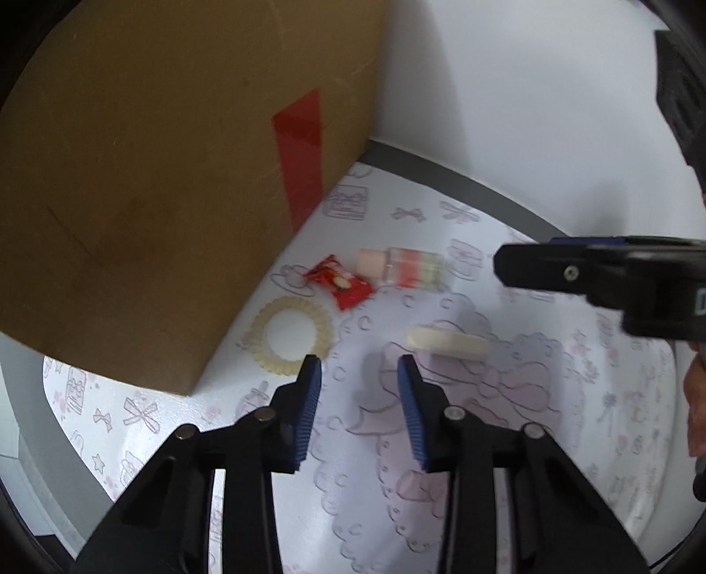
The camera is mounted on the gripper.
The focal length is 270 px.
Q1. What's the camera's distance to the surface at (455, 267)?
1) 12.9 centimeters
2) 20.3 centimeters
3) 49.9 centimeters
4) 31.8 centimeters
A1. 2

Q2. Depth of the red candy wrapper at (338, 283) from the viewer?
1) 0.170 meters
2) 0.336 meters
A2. 1

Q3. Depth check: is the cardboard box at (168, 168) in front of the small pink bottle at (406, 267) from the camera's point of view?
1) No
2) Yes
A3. 2

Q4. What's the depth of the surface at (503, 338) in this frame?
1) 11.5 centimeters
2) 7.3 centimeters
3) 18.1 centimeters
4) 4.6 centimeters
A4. 3

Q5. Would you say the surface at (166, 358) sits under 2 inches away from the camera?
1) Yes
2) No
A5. 2

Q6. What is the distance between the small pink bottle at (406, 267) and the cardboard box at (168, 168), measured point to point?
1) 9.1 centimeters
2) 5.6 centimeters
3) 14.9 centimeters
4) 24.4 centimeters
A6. 3

